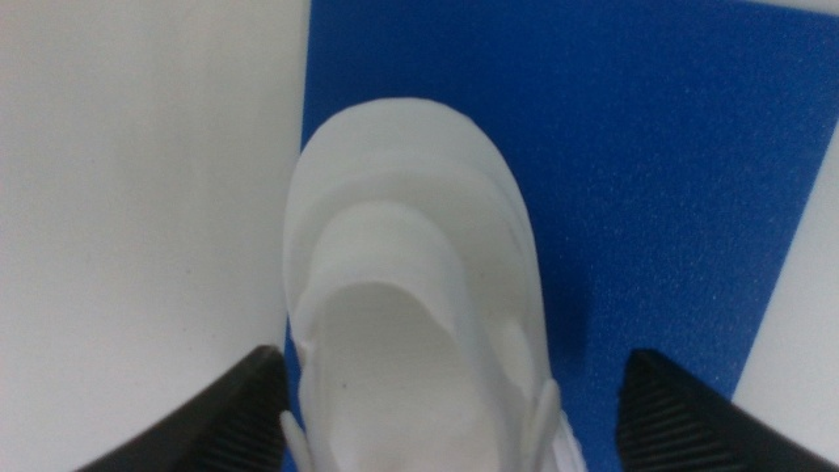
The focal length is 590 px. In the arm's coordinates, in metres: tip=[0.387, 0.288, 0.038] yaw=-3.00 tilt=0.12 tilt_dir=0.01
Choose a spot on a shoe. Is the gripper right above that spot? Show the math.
Shoe: at (429, 391)
Spot straight below the gripper: (454, 377)
Offset right in the picture ~ -0.006 m
Offset up in the picture ~ -0.003 m
Picture right, in the arm's axes = (cos(yaw), sin(yaw)) = (cos(-3.00), sin(-3.00)) = (-0.990, -0.141)
Picture up, in the arm's axes = (-sin(yaw), cos(yaw)) = (0.141, -0.990)
Move = offset right * picture right + offset up * picture up = -0.006 * (-0.990, -0.141) + (-0.003) * (0.141, -0.990) = (0.006, 0.004) m
New position = tip + move = (0.387, 0.288) + (0.006, 0.004) = (0.393, 0.292) m
Length of the move = sqrt(0.006**2 + 0.004**2) = 0.007 m
Lined up (within 0.02 m)? 0.007 < 0.02, so yes
